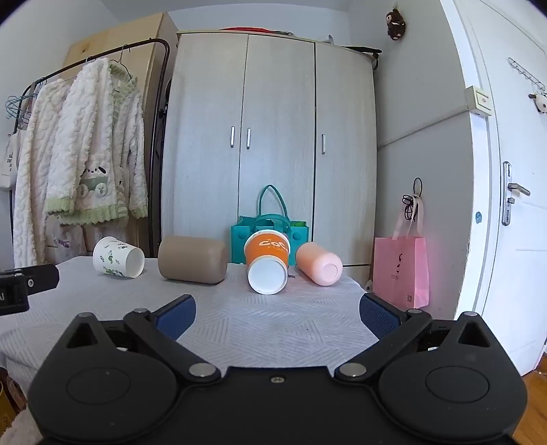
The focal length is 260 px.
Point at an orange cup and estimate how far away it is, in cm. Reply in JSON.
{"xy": [266, 249], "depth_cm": 40.4}
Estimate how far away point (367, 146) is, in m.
1.18
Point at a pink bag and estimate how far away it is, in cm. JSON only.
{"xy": [401, 272], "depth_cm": 88.8}
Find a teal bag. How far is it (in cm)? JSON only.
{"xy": [297, 230], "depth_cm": 96.2}
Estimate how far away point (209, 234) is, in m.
1.11
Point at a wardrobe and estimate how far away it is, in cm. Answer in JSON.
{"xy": [263, 110], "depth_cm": 106.4}
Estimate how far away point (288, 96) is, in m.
1.07
